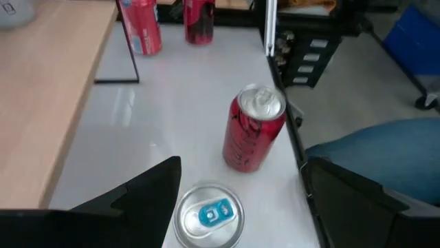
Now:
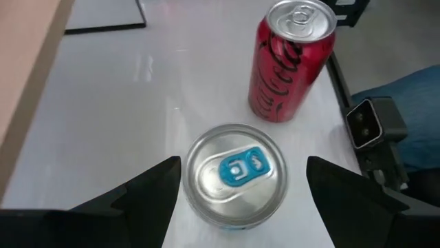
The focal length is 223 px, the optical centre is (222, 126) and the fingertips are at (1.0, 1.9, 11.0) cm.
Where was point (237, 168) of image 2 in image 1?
[211, 213]
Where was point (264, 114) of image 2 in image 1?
[235, 165]
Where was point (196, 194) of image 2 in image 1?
[181, 231]
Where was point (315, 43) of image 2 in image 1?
[270, 121]
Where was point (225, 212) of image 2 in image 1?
[201, 245]
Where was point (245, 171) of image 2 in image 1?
[216, 216]
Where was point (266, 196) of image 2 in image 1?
[230, 234]
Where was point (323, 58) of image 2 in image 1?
[277, 130]
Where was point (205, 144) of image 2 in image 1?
[190, 195]
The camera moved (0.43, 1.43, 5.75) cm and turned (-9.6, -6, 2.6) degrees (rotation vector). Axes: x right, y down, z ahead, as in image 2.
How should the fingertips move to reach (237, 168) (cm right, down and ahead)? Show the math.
Match in image 1: (211, 213)
Lens distortion: small
With the camera's turn undone = (211, 213) rotated by (9.6, 6, -2.6) degrees = (237, 172)
Shift in y = 172 - 168 = 4 px, too small to triangulate
Estimated depth ≈ 10.5 cm
Right of the camera = (x - centre x) · depth / focal length = (237 - 222) · 10.5 / 223 = 0.7 cm
Down from the camera = (y - centre y) · depth / focal length = (168 - 126) · 10.5 / 223 = 2.0 cm
Offset = (right, down, depth) - fingertips = (0.7, 2.0, 10.5) - (1.0, 1.9, 11.0) = (-0.3, 0.1, -0.5) cm
Between the fingers? yes
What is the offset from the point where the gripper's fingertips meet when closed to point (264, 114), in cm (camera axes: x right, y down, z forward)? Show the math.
Match in image 1: (235, 165)
Lens distortion: small
With the camera's turn undone = (235, 165) rotated by (9.6, 6, -2.6) degrees = (259, 126)
Shift in y = 126 - 114 = 12 px
Pixels from centre = 126 - 126 = 0 px
Depth = (focal length · move down - pixels from centre · move ahead) / shift = (223 · 1.43 - 0 · 5.75) / 12 = (318.89 - 0) / 12 = 318.89 / 12 = 26.6 cm
Right of the camera = (x - centre x) · depth / focal length = (264 - 222) · 26.6 / 223 = 5.0 cm
Down from the camera = (y - centre y) · depth / focal length = (114 - 126) · 26.6 / 223 = -1.4 cm
Offset = (right, down, depth) - fingertips = (5.0, -1.4, 26.6) - (1.0, 1.9, 11.0) = (4.0, -3.3, 15.6) cm
Between the fingers? no
